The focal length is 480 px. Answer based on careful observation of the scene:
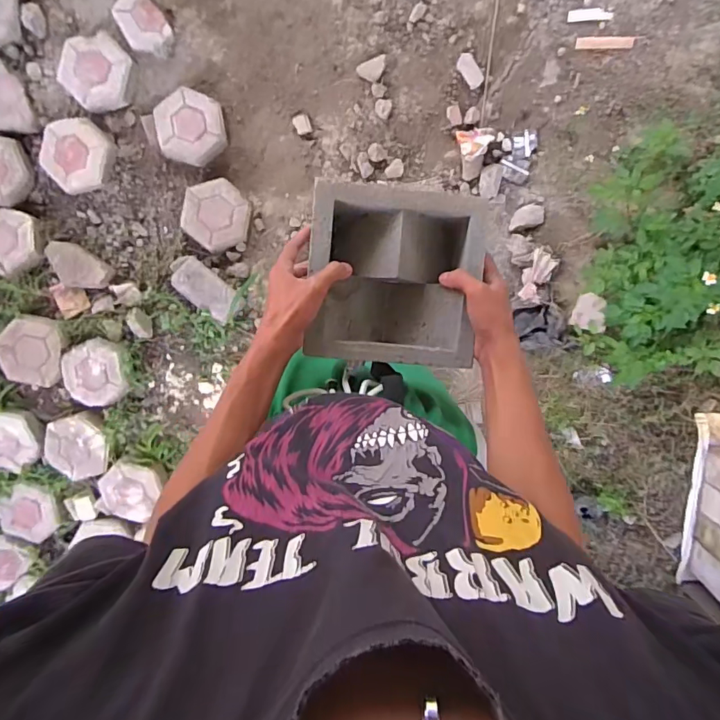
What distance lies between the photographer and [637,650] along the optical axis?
23.2 centimetres

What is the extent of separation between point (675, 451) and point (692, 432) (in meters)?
0.076

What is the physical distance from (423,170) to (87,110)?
101.1 cm

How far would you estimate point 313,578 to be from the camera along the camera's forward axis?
23.7 centimetres

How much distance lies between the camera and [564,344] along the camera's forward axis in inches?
56.94

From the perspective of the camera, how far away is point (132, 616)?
224 mm

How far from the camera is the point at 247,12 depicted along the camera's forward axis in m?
1.459

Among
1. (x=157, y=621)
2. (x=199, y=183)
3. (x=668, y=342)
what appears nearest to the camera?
(x=157, y=621)

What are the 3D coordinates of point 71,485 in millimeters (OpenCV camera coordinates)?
(-892, 390, 1482)

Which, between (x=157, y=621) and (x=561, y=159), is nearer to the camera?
(x=157, y=621)

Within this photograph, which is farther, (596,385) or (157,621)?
(596,385)

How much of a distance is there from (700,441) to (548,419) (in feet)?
1.462

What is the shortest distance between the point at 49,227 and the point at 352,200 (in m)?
1.308

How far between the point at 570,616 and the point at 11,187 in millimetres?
1763

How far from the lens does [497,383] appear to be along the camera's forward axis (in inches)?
20.55

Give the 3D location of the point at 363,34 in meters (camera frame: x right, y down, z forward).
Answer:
(0.009, -0.991, 1.457)

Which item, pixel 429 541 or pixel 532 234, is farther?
pixel 532 234

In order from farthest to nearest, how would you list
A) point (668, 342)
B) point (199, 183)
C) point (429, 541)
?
point (199, 183)
point (668, 342)
point (429, 541)

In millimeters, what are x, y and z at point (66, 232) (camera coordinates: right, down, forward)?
(-881, -383, 1439)

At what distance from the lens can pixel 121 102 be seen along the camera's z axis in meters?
1.391

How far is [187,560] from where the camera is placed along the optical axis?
0.261 meters

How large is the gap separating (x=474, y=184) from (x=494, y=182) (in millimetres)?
70

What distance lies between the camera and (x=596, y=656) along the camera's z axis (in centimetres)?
22.9
